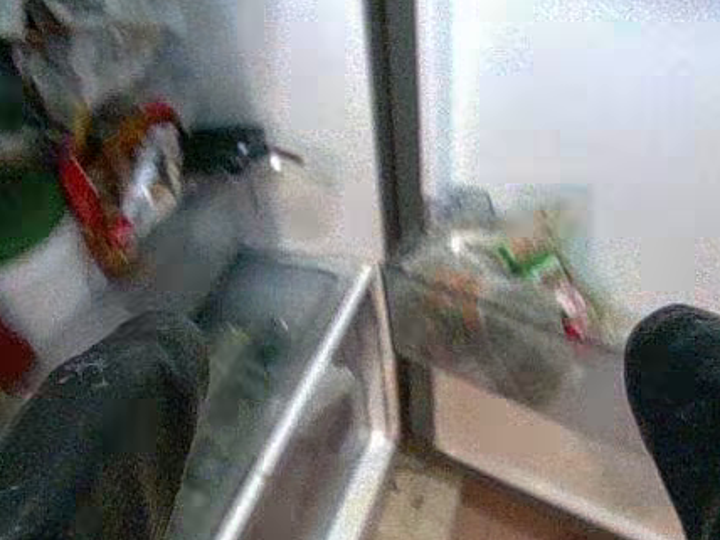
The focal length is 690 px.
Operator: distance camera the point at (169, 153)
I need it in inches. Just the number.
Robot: 21.0
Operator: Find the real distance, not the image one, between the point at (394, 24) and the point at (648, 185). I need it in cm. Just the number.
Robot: 20.6
